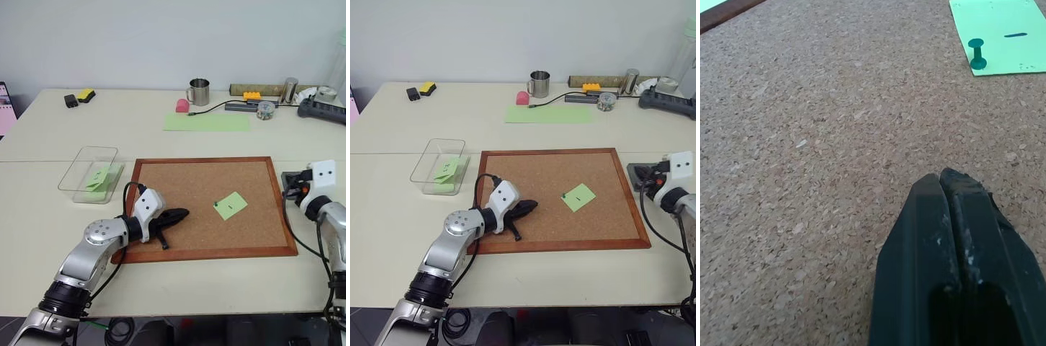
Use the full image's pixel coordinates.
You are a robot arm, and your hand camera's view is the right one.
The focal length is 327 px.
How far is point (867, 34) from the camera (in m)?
0.17
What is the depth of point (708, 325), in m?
0.08
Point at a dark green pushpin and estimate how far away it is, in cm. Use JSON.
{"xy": [976, 54], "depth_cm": 14.7}
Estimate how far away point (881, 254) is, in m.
0.07
